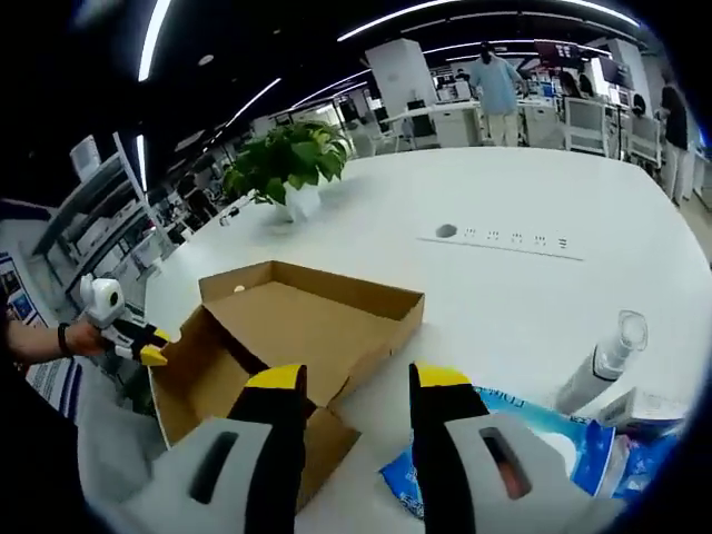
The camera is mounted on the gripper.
Operator: How far away from the viewer does point (353,118) sit? Reply in plain English.
Robot: 5.14 m.
Operator: Compared with point (215,139), is point (418,316) farther from the camera? Answer yes or no.
Robot: no
Operator: What's the camera depth reading for point (448,144)? Reply in plain English.
Robot: It's roughly 2.58 m from the lens.
Operator: Nearer to camera: point (445,88), or point (191,362)? Reply in plain English.
Robot: Point (191,362) is closest.
Operator: what's the real distance point (445,88) to point (448,144)
Reply in plain English.
Robot: 2.50 m
Operator: Quick one: depth of point (250,168)? Reply in plain English.
Robot: Roughly 0.53 m from the viewpoint.
